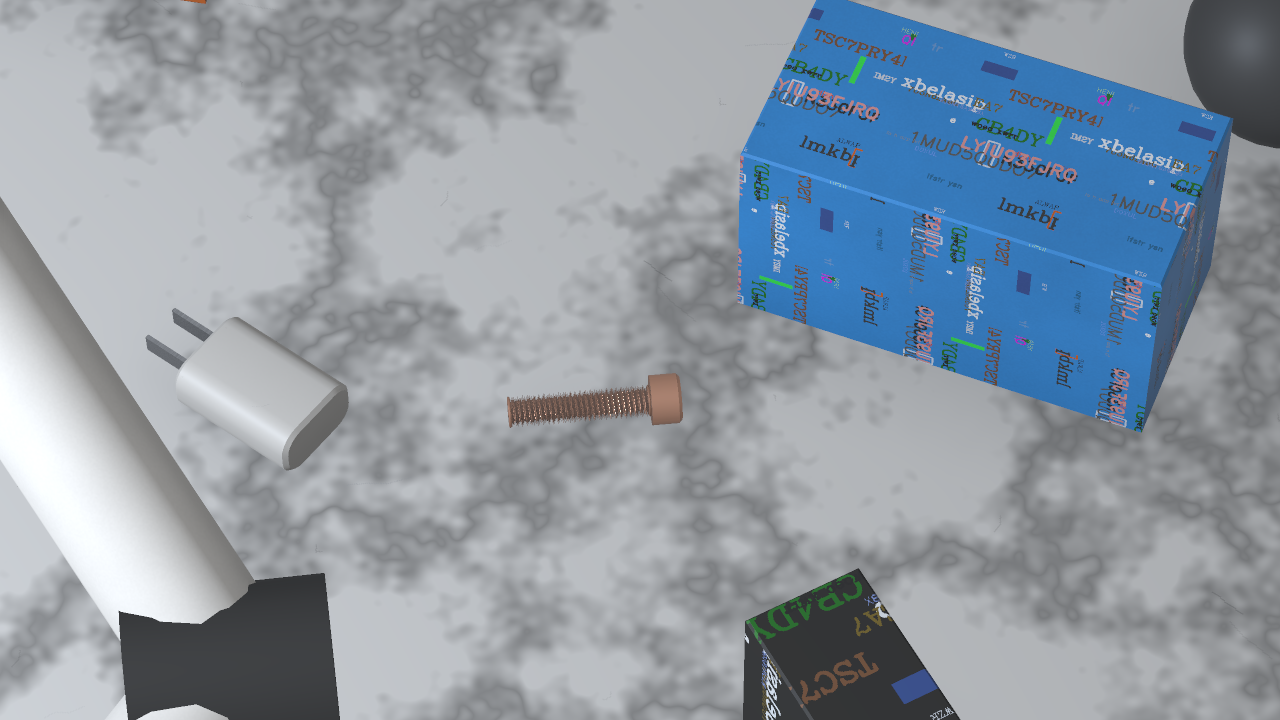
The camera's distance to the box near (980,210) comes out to 1.5 m.
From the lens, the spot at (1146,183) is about 1.5 m away.
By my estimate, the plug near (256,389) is 1.5 m from the camera.
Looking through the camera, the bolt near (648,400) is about 1.5 m away.
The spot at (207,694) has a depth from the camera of 1.3 m.
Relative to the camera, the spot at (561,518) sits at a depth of 1.5 m.
